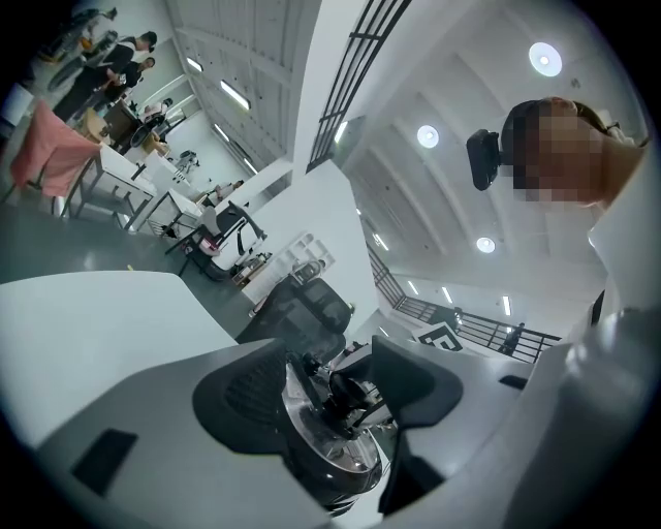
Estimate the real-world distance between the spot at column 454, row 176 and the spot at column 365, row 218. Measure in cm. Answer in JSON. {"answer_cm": 628.3}
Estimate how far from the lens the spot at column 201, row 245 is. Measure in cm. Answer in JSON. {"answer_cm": 166.6}
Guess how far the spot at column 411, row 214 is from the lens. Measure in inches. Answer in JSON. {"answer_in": 285.2}
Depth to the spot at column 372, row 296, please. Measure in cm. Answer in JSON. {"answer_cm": 469.5}
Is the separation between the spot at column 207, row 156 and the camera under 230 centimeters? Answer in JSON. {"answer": false}
